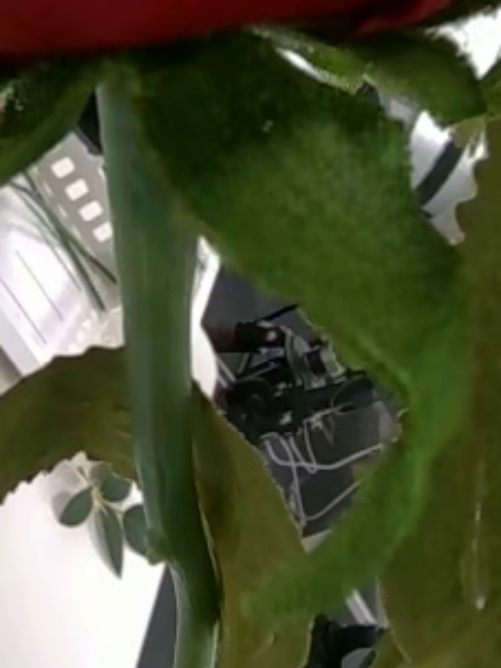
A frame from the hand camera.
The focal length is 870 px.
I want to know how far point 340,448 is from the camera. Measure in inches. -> 143.2 inches
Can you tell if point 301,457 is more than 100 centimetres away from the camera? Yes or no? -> yes
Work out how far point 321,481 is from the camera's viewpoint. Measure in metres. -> 3.441 metres
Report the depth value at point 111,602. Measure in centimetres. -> 67.1 centimetres
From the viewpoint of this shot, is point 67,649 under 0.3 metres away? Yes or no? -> no
